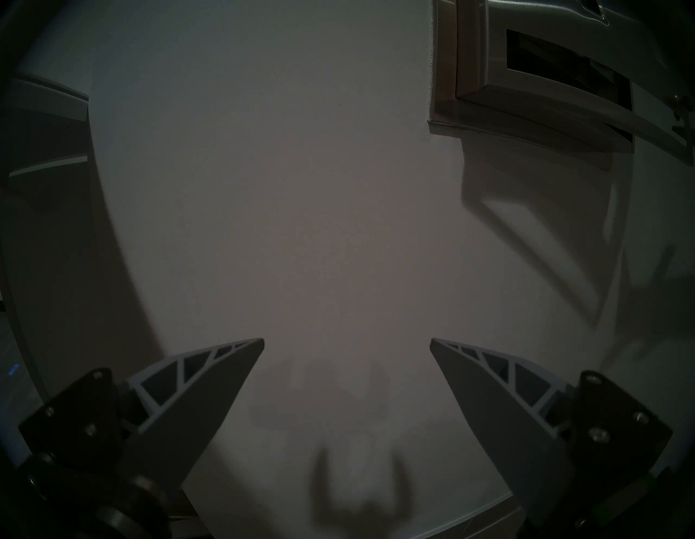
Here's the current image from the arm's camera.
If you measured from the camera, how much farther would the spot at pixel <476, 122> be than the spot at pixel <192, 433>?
by 170 millimeters

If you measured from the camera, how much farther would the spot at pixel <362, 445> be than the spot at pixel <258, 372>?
by 66 millimeters

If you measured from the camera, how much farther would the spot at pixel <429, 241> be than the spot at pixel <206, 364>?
by 182 millimeters

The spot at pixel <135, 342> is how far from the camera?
The camera is 205 millimeters from the spot at pixel <135, 342>.

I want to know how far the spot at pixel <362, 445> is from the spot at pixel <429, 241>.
Estimated: 260 millimeters.

